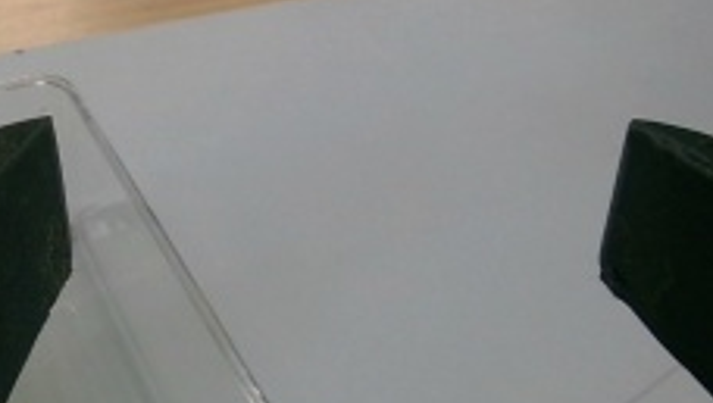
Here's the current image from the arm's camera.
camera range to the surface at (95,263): 26.5 centimeters
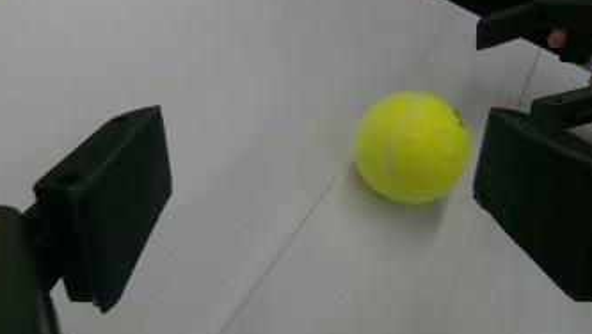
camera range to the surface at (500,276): 23.6 centimeters
